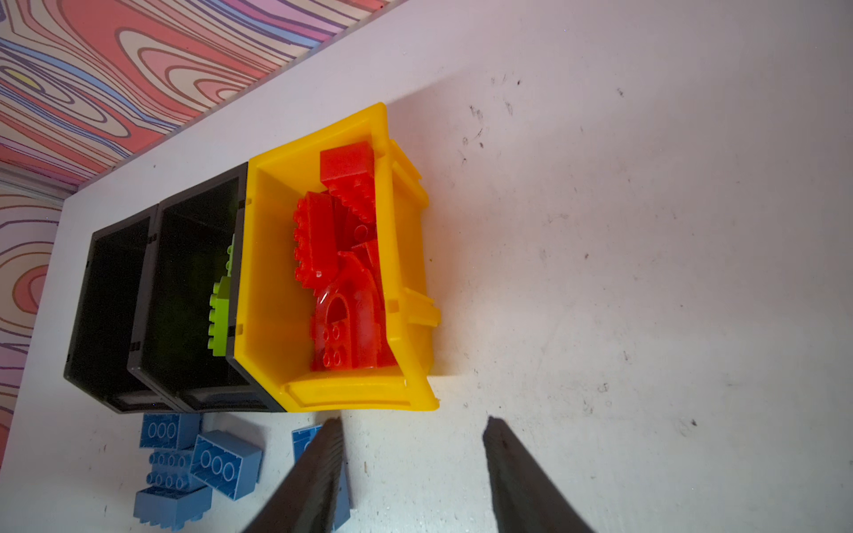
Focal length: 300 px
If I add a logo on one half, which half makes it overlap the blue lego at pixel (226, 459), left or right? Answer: Left
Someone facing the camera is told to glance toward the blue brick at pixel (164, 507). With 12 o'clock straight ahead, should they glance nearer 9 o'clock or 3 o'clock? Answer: 3 o'clock
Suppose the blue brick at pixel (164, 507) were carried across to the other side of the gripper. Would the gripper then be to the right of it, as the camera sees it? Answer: No
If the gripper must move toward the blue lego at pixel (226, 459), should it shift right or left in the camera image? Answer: Left
